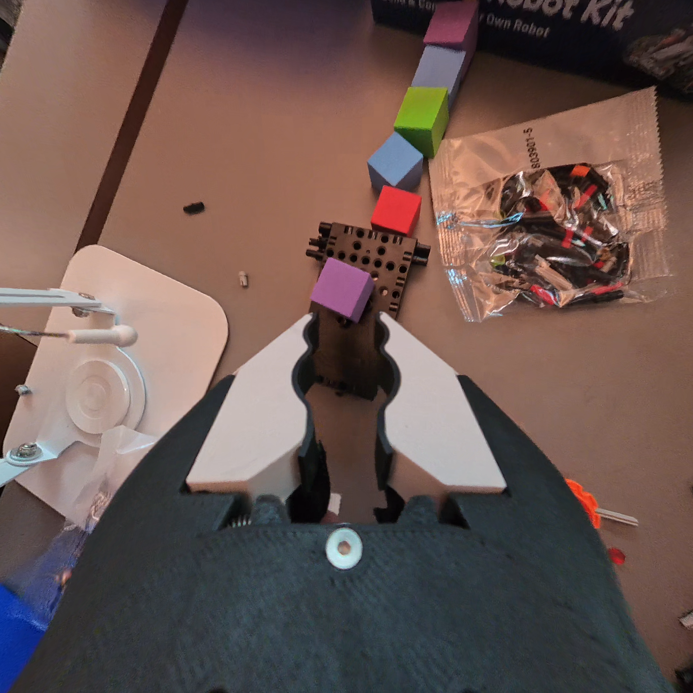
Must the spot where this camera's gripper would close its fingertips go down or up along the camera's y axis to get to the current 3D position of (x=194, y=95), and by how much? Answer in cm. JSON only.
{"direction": "up", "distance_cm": 18.9}

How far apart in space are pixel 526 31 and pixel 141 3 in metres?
0.31

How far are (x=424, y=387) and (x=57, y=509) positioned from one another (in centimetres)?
34.7

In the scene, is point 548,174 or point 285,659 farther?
point 548,174

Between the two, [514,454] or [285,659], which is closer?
[285,659]

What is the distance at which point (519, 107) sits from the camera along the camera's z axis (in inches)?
7.47

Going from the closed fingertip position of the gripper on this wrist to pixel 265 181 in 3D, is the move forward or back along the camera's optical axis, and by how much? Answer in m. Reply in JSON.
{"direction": "forward", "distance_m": 0.073}

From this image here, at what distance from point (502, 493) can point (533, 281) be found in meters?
0.16

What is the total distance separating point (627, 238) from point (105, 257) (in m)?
0.38

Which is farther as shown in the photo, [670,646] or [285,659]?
[670,646]

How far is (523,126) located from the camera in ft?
0.60

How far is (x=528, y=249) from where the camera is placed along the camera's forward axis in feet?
0.59

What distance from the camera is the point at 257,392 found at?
0.286 ft

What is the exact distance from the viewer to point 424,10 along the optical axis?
18.5 cm

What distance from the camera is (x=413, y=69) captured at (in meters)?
0.20

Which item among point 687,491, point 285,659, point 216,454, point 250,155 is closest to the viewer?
point 285,659

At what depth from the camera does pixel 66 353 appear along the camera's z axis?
252mm

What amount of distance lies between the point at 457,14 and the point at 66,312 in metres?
0.36

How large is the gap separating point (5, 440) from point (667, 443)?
20.14 inches

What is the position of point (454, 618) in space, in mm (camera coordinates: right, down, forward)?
(16, 39, 42)

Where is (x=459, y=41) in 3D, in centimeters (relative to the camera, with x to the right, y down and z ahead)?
(6.6, -17.8, 16.9)

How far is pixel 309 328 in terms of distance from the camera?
4.74 inches

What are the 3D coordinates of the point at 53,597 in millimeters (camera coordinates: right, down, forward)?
(-227, 194, 225)

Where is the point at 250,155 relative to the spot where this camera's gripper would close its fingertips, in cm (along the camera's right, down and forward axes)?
(-7.5, -13.3, 7.5)

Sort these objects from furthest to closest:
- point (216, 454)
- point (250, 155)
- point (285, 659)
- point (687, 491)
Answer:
point (250, 155) > point (687, 491) > point (216, 454) > point (285, 659)

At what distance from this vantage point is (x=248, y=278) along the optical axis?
0.23 meters

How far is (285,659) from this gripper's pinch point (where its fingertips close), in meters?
0.13
